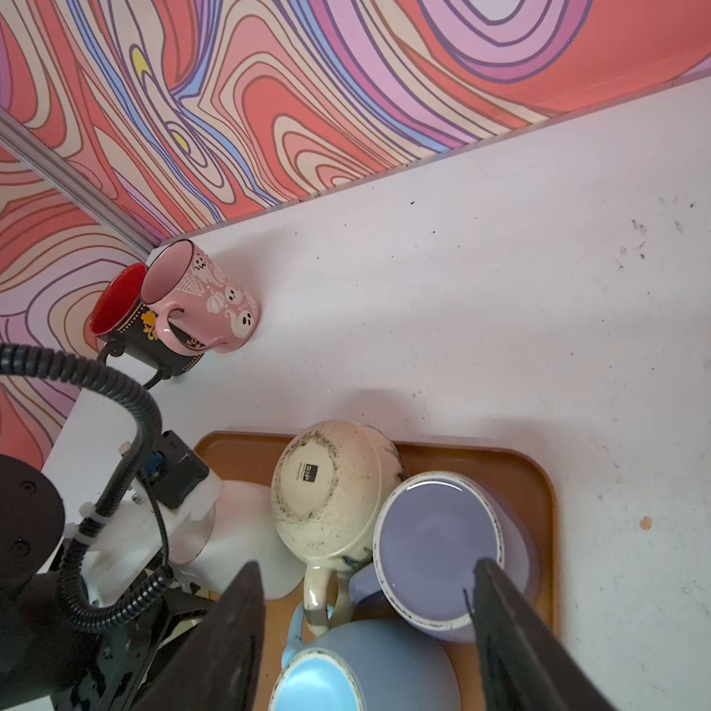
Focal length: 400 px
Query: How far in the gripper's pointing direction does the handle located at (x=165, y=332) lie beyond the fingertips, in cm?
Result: 33.3 cm
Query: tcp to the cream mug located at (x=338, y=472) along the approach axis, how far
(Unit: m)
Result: 0.146 m
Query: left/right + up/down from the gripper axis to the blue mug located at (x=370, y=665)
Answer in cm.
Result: 0.2 cm to the right / 14.3 cm down
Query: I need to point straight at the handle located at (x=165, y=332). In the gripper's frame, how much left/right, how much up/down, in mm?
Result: 220 mm to the left / 85 mm down
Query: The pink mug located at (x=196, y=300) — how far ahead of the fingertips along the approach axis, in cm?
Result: 36.7 cm
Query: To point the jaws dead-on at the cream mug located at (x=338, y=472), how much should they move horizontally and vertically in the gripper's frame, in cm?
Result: 2.0 cm to the left / 9.9 cm down
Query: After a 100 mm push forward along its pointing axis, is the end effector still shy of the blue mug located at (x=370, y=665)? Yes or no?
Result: No
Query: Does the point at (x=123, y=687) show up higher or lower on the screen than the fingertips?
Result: Lower
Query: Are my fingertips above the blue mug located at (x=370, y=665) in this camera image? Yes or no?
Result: Yes
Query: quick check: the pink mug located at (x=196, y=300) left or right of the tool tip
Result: Left
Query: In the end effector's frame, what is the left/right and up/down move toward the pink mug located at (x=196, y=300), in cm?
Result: 19.5 cm to the left / 6.2 cm down
